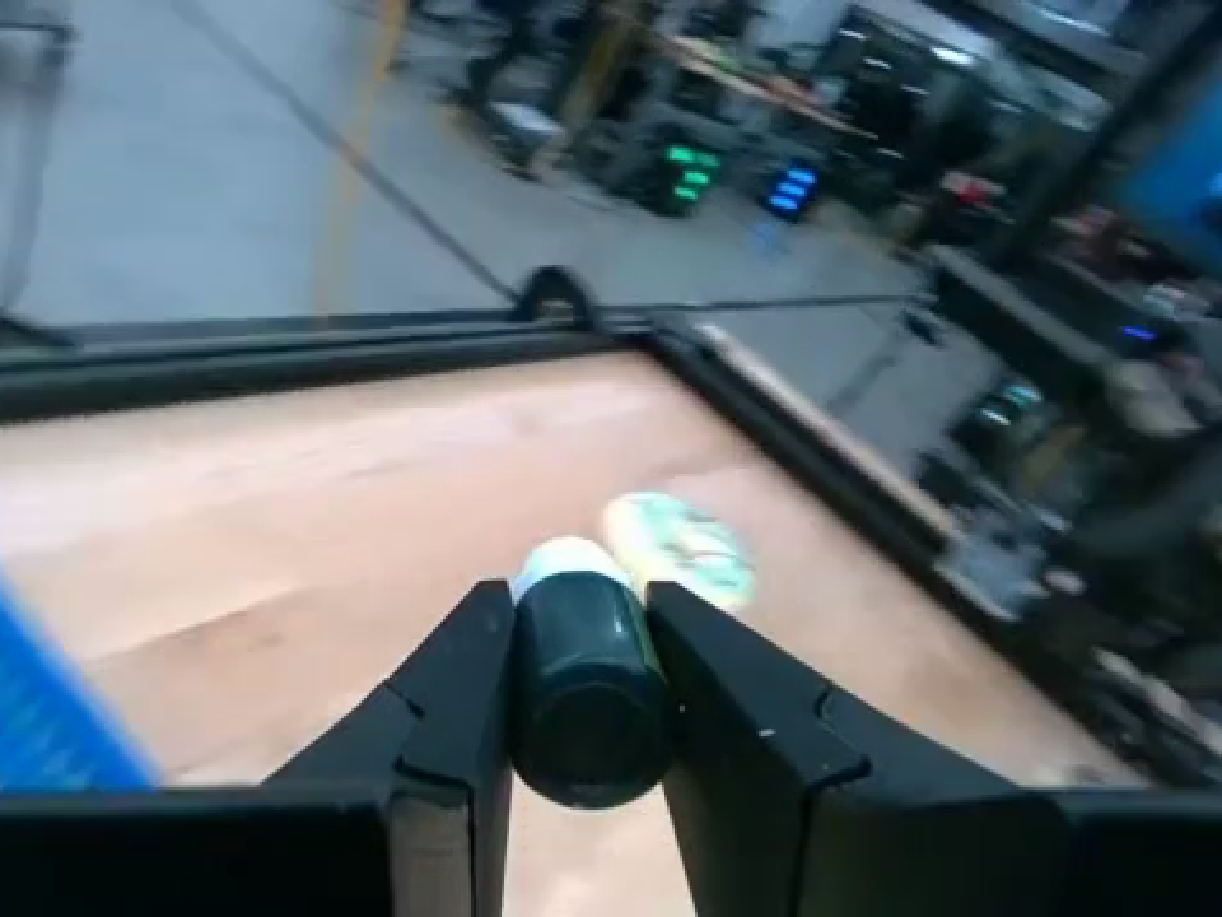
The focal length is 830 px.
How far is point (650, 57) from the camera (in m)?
4.220
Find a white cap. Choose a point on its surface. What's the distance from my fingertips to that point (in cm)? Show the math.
Where the fingertips would meet: at (574, 611), depth ≈ 11.0 cm
White cap: at (568, 556), depth ≈ 10.9 cm
Ahead = object depth - fingertip depth = 10.9 - 11.0 = -0.1 cm
Right of the fingertips ≈ -0.1 cm
Down from the fingertips ≈ -0.7 cm
Straight-line distance = √(ahead² + right² + down²) = √((-0.1)² + (-0.1)² + (-0.7)²) = 0.7 cm
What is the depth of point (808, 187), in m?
5.237
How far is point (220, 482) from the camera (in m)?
0.344
